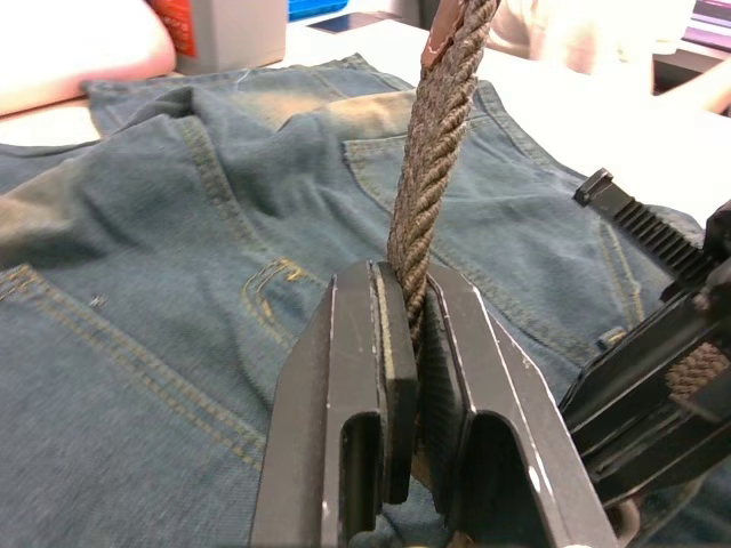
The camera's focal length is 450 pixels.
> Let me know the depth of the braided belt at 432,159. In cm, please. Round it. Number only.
7
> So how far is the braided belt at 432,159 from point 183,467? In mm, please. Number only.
128
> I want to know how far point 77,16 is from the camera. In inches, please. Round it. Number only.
15
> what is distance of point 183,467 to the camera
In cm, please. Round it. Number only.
14
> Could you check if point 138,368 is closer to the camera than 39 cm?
Yes
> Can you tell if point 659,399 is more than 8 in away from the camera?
No
